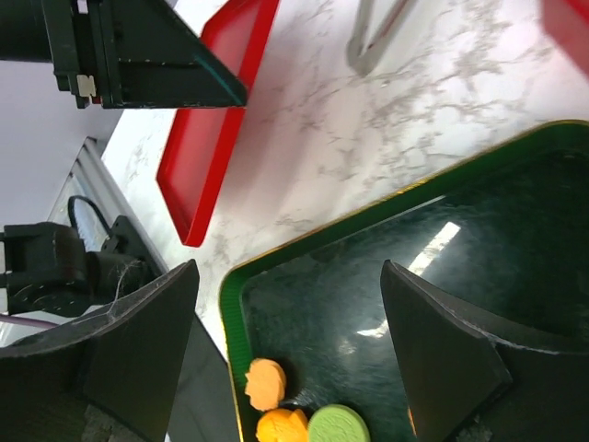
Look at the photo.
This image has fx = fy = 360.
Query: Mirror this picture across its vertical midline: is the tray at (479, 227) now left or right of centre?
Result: Left.
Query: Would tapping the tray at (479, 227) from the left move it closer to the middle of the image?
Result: No.
